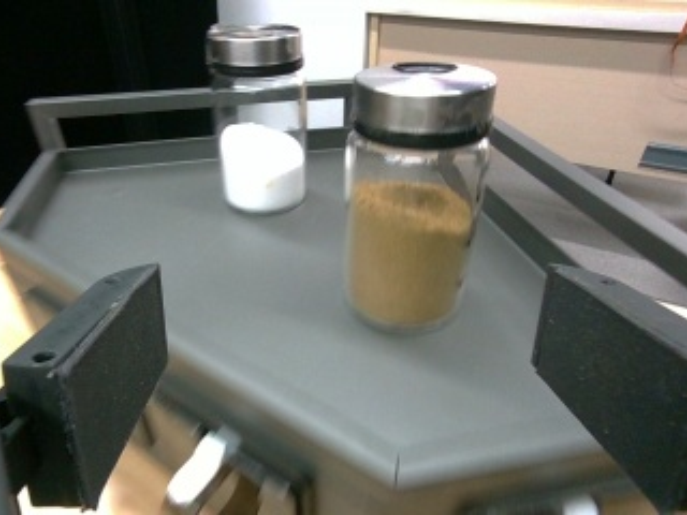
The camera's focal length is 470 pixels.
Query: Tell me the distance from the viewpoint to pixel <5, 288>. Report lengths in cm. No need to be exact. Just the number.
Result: 37
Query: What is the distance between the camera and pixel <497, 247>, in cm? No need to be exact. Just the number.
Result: 30
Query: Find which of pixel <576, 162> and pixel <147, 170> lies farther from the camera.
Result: pixel <576, 162>
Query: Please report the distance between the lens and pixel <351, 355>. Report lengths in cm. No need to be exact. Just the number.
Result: 22
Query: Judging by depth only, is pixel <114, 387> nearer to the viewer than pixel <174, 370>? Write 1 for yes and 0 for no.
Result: 1
